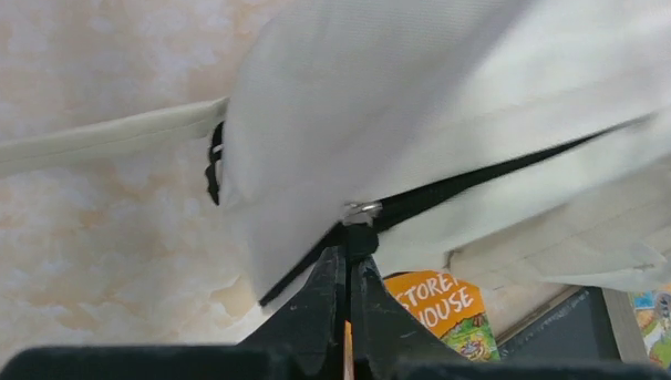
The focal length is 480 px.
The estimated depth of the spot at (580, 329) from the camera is 0.457 meters.
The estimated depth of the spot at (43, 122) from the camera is 0.361 meters.
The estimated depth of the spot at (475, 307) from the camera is 0.416 meters.
